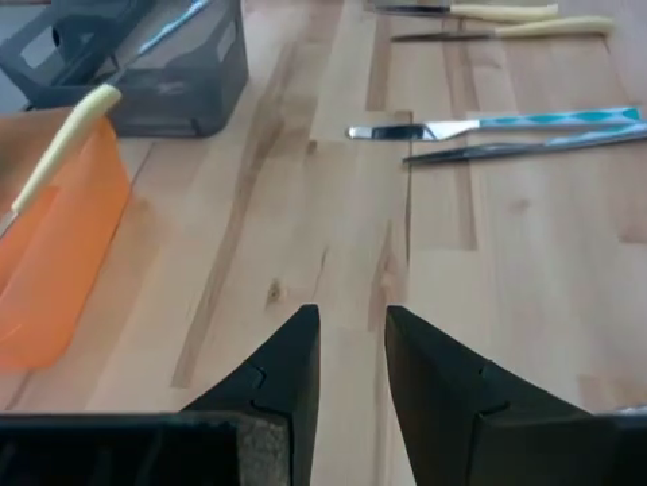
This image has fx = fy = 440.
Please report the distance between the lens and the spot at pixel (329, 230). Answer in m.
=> about 0.309 m
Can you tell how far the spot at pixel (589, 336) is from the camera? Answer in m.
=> about 0.241 m
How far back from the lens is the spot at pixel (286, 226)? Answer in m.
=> about 0.316 m
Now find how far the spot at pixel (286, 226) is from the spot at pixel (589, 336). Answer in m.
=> about 0.199 m
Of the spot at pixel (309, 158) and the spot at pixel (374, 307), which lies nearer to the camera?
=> the spot at pixel (374, 307)
